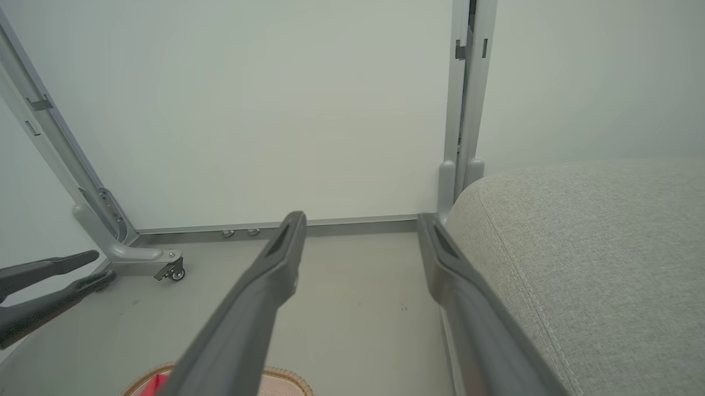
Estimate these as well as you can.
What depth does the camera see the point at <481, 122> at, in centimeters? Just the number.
61.2
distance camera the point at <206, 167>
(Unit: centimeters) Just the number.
70.7
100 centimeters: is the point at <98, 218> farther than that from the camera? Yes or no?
no
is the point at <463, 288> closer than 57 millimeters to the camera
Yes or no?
no
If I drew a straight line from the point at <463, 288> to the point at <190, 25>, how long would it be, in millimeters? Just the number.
686
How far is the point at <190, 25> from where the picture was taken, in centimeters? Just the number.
53.7
